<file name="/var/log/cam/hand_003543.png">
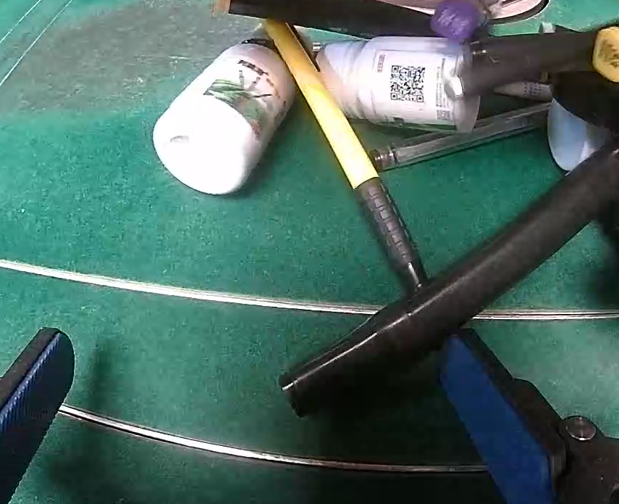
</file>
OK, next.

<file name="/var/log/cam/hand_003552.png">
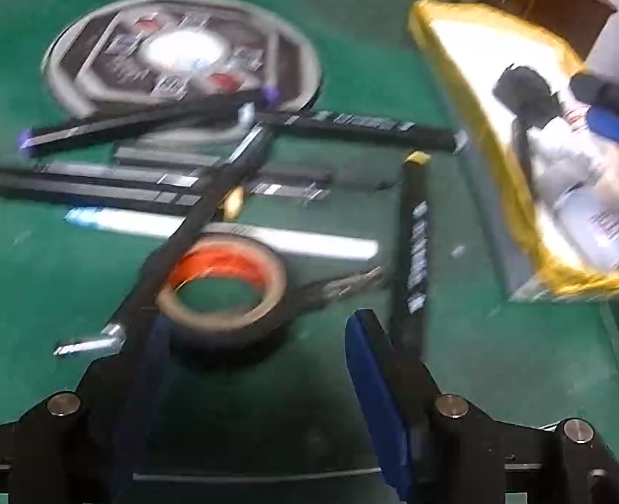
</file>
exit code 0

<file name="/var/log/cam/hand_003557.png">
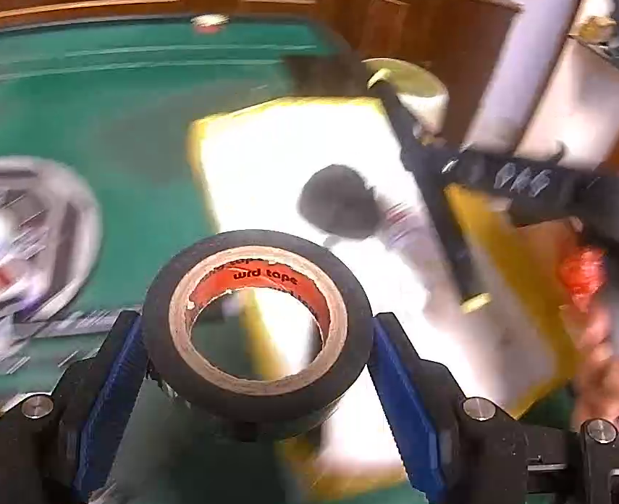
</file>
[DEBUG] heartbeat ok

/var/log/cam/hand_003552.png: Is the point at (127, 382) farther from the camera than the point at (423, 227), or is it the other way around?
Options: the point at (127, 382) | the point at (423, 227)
the point at (423, 227)
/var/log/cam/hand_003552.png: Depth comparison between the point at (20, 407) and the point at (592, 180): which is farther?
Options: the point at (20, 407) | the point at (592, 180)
the point at (592, 180)
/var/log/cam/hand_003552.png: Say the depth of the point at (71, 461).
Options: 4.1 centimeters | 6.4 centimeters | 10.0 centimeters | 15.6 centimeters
6.4 centimeters
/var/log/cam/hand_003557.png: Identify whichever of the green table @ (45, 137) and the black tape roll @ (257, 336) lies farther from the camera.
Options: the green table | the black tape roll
the green table
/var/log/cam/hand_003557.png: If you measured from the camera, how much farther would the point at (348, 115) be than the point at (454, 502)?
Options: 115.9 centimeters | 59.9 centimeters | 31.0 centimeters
31.0 centimeters
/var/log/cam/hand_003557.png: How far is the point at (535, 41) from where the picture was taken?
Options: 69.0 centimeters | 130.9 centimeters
130.9 centimeters
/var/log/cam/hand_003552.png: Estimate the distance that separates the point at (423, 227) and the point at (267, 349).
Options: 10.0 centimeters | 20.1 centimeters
10.0 centimeters
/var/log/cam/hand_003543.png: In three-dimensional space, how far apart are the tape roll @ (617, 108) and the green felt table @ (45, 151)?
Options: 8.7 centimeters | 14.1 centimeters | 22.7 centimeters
22.7 centimeters
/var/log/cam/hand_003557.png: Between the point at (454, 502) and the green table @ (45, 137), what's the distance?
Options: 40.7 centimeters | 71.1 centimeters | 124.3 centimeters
40.7 centimeters
